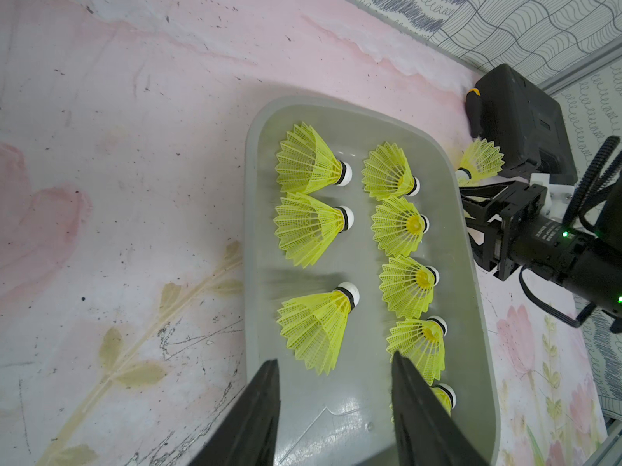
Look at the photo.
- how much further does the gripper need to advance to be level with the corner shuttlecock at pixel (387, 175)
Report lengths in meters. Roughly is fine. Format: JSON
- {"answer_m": 0.24}
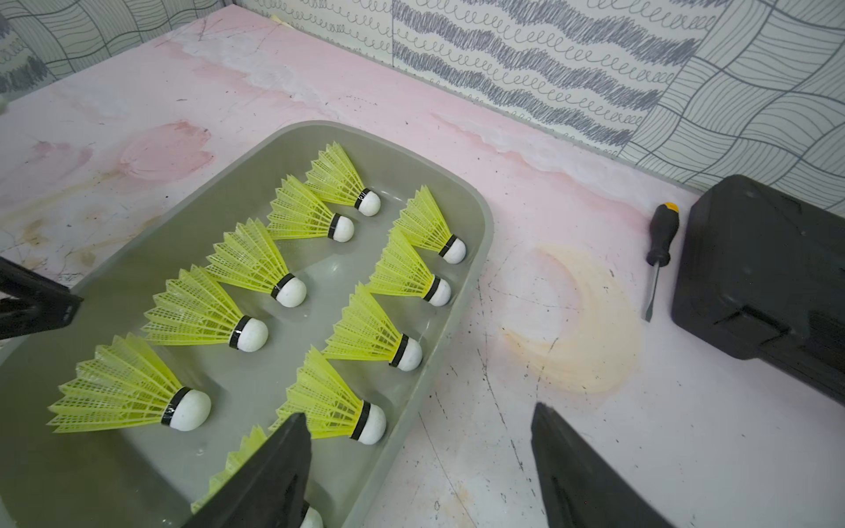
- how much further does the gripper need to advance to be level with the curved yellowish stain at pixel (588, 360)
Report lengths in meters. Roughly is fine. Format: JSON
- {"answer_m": 0.15}
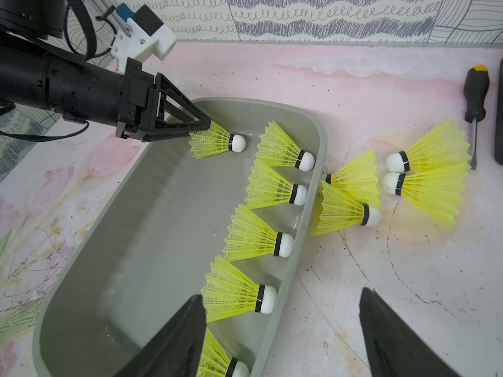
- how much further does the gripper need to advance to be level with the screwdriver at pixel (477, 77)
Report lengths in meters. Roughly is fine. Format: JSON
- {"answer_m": 0.26}
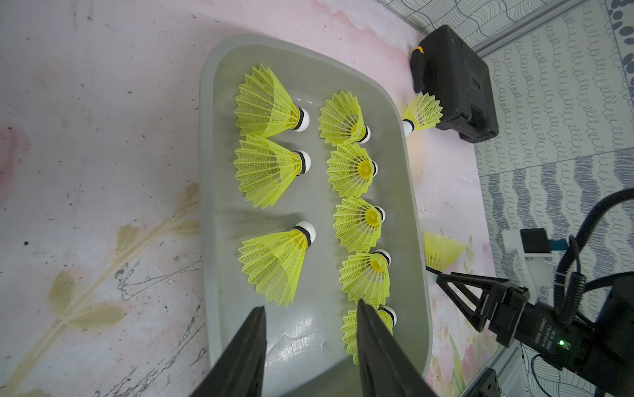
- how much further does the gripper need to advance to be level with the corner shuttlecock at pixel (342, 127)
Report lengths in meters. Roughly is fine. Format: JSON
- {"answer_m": 0.23}
